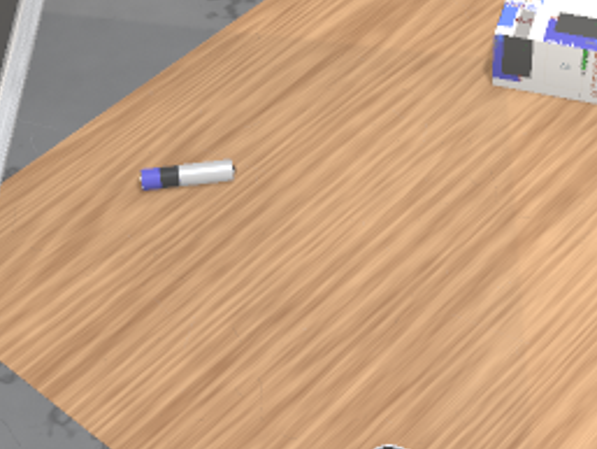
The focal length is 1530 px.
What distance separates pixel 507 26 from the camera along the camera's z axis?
780mm

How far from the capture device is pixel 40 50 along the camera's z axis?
0.844 meters

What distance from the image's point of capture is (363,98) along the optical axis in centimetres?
80.6

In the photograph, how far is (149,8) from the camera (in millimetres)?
862

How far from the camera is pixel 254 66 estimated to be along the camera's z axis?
0.827 meters
